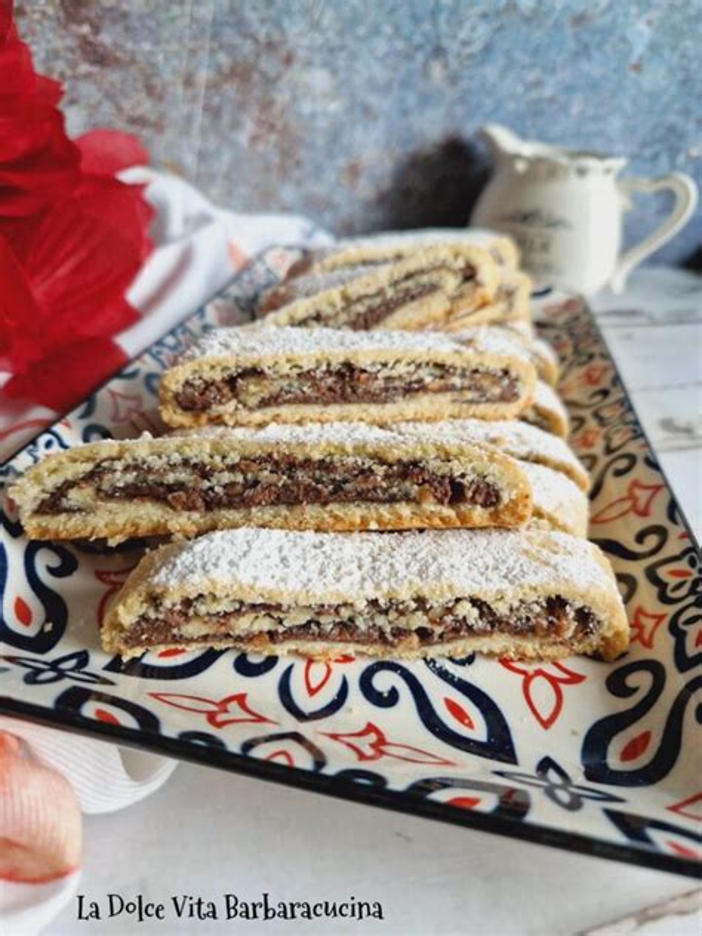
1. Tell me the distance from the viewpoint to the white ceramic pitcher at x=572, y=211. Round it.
0.69 m
